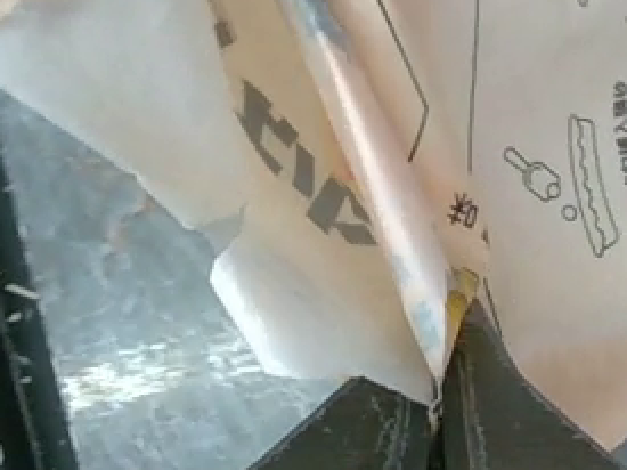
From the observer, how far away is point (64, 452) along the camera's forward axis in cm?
31.7

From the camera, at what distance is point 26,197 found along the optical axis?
0.307 meters

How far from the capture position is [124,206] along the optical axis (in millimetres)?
301

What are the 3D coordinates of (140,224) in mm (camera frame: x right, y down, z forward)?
(-50, -3, 301)

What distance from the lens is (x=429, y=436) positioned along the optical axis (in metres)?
0.093

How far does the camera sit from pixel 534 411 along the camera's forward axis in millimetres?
96

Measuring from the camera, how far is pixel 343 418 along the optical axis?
0.319 ft

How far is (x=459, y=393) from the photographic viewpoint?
0.102 m

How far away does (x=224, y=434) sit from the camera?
11.94 inches

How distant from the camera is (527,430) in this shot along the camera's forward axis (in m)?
0.091

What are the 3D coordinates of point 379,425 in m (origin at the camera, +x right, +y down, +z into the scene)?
(0.007, 0.018, 0.094)
